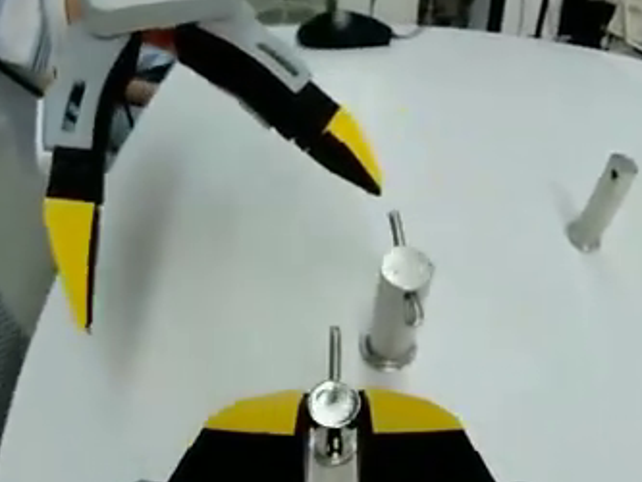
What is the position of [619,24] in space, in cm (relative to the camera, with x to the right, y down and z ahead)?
(156.1, -109.0, 146.1)

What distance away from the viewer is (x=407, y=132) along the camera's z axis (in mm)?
305

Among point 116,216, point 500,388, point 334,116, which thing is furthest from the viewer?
point 116,216

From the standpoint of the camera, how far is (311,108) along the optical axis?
19.8cm

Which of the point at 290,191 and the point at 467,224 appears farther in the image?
the point at 290,191

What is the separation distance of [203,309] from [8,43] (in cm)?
20.3

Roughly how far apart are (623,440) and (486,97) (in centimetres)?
31.5

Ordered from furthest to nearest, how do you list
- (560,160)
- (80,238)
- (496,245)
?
(560,160)
(496,245)
(80,238)

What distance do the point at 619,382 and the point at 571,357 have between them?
0.111 ft

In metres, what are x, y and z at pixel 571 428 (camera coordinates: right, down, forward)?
(0.117, 0.091, 0.151)

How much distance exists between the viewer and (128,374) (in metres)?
0.175

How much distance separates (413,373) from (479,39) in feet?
1.489

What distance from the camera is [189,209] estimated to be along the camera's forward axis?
25.2 cm

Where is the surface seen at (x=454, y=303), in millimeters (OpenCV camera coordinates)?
(69, 33, 202)

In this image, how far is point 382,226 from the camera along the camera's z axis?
0.784ft

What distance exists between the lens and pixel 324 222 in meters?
0.242

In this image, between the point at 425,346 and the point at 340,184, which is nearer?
the point at 425,346

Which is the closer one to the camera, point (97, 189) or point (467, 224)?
point (97, 189)

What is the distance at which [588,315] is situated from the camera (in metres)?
0.191

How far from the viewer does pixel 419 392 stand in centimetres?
17.2

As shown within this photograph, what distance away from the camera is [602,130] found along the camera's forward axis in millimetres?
317

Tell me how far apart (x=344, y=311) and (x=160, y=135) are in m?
0.216

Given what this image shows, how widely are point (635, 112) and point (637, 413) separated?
1.206 ft
